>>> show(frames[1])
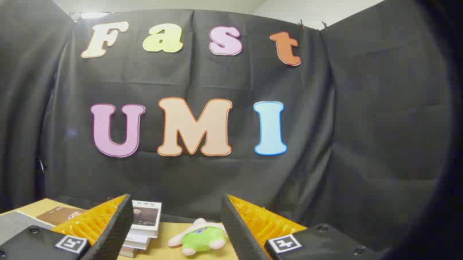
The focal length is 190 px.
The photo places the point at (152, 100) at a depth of 92.5 cm.
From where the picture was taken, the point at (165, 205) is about 87.9 cm away.
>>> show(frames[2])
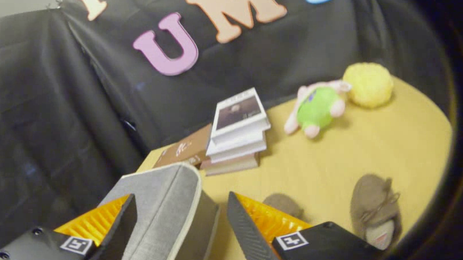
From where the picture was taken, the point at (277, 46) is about 77.2 cm away.
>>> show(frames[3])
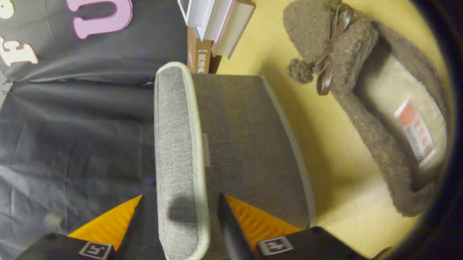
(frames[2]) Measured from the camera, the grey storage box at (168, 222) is 22.4 cm away.
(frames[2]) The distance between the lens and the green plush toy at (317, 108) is 46.4 cm.
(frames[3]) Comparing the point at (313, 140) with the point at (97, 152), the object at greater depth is the point at (97, 152).
